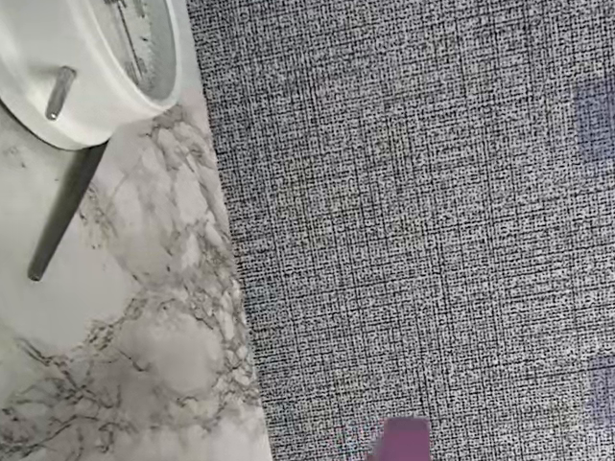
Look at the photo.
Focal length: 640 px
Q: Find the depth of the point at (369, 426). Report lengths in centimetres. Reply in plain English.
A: From the lens, the point at (369, 426) is about 61.8 centimeters away.
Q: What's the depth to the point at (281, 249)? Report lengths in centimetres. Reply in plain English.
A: The estimated depth of the point at (281, 249) from the camera is 63.8 centimeters.
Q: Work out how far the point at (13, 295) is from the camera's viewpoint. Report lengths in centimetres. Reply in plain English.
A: Along the camera's viewing axis, the point at (13, 295) is 28.9 centimeters out.
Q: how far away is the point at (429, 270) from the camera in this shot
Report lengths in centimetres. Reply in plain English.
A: The depth at the point at (429, 270) is 60.9 centimeters.
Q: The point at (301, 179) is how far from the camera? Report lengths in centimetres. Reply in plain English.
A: The distance between the lens and the point at (301, 179) is 63.5 centimeters.
